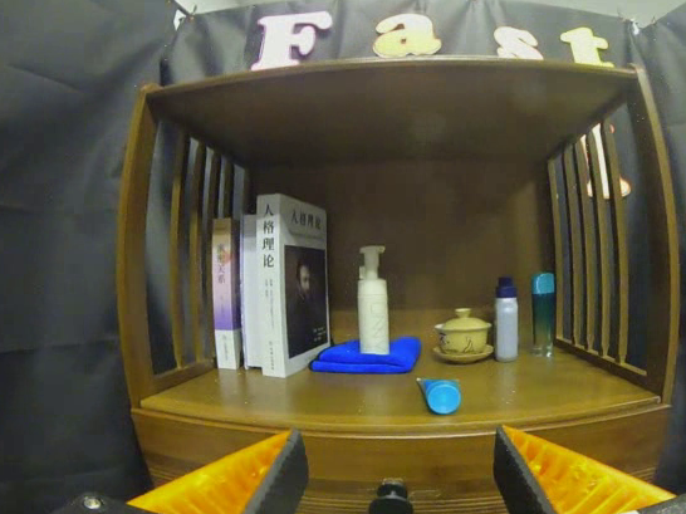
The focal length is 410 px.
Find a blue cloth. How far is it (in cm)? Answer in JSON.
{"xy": [343, 358], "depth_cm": 53.7}
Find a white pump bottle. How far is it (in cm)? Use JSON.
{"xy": [371, 285], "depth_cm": 58.9}
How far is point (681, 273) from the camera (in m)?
1.064
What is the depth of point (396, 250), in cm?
69.5
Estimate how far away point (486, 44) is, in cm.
119.1
